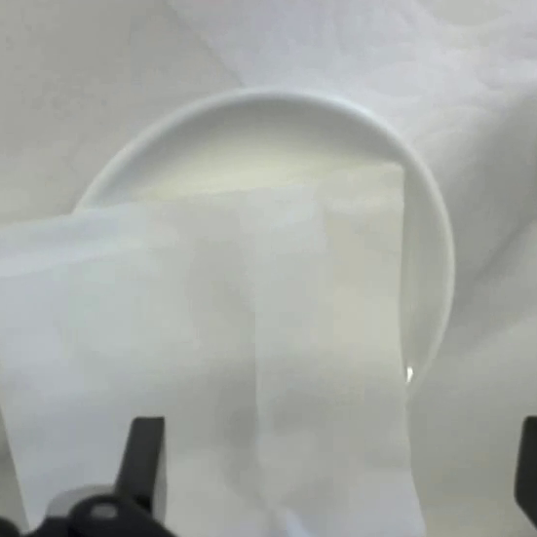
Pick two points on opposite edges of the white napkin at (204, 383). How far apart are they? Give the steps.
Actual span ≈ 12.1 cm
Edges: (3, 415), (400, 353)
Apparent span = √((400 − 3)² + (415 − 353)²) = 402 px
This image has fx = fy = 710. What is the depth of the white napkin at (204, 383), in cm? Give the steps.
Depth = focal length × actual span ÷ apparent span = 710 × 12.1 ÷ 402 = 21.4 cm
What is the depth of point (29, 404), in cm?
19.7
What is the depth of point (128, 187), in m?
0.180
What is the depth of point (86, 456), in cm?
20.8
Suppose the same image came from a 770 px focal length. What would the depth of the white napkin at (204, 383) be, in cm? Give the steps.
Depth = focal length × actual span ÷ apparent span = 770 × 12.1 ÷ 402 = 23.2 cm
